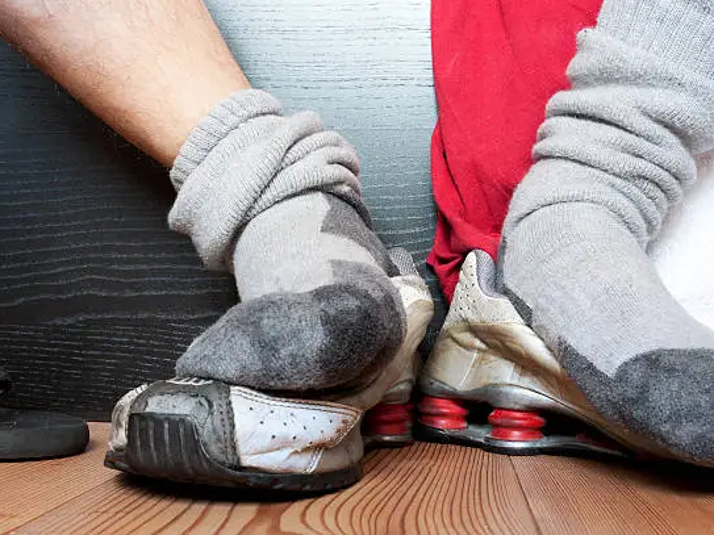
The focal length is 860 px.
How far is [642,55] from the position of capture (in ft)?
2.11

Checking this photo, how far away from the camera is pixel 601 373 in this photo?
1.83ft

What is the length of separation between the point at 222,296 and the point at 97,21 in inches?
12.7

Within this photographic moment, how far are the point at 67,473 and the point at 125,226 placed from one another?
363 mm

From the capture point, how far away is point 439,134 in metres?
0.88

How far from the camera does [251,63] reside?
0.90 m

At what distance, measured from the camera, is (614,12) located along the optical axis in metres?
0.67

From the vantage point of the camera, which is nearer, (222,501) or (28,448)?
(222,501)

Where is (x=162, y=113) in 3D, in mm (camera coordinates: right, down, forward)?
(-151, -119, 663)

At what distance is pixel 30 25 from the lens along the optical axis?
2.16 feet

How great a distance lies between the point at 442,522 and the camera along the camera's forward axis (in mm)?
453

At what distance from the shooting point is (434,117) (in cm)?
90

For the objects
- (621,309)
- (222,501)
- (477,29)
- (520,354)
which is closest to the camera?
(222,501)

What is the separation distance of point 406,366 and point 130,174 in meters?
0.39

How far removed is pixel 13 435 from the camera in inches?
25.0

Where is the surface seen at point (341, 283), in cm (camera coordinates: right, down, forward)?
(-1, 1, 52)

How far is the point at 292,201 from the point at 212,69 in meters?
0.14

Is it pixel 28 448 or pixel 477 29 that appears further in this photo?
pixel 477 29

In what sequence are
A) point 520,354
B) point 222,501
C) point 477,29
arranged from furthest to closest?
point 477,29 > point 520,354 > point 222,501

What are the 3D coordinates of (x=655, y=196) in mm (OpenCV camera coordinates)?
(231, -55, 668)

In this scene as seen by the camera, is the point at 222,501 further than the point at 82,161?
No

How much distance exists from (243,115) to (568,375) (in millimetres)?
297

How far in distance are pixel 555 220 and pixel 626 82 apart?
12cm
